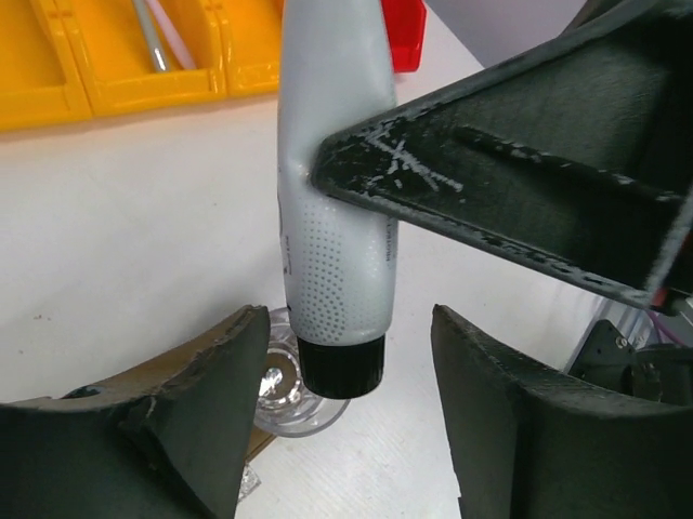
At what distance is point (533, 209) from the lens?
0.099 meters

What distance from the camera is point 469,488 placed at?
103 mm

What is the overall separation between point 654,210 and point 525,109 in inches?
1.40

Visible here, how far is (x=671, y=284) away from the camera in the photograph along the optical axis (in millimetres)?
97

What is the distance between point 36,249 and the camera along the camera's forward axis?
342 mm

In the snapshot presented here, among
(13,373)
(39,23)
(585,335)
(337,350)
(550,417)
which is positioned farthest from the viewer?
(585,335)

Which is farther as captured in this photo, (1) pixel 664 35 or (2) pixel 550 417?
(1) pixel 664 35

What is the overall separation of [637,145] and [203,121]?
41.1cm

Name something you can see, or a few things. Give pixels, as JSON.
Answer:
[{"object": "glass", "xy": [284, 399]}]

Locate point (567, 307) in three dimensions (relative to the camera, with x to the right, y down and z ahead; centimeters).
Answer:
(28.0, 5.6, 53.5)

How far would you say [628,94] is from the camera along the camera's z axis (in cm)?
9.5

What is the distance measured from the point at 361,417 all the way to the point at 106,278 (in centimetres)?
25.8

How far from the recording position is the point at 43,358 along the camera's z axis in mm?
323

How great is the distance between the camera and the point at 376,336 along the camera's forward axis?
12.2 cm

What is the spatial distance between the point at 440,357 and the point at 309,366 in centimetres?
4.2

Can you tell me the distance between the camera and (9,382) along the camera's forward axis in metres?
0.311

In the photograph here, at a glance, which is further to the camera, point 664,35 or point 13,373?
point 13,373

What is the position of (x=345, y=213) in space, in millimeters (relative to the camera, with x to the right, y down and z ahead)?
(0, -13, 110)
